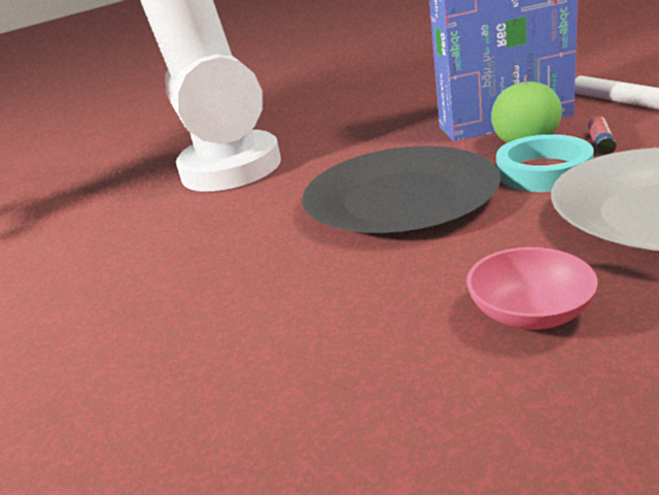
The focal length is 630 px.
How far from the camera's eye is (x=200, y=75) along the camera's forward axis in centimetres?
74.2

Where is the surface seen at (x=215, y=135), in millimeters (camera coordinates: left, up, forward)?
(143, 140, 779)

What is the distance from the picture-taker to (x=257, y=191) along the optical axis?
2.596 feet

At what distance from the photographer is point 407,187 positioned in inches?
28.35

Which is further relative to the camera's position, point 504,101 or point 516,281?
point 504,101

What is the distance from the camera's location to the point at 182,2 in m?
0.718

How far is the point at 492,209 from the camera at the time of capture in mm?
650

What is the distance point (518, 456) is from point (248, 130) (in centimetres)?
53.9

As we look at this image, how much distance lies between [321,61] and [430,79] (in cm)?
33.5

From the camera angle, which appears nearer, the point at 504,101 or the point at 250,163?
the point at 504,101

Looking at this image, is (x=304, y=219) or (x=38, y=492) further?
(x=304, y=219)

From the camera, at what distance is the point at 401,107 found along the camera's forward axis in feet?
3.217

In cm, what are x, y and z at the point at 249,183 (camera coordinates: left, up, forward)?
(10.4, 8.4, 80.9)

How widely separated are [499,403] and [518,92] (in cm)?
43.9

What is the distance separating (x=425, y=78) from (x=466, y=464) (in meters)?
0.832

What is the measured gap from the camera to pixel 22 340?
579mm

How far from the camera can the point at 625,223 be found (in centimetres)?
57.9
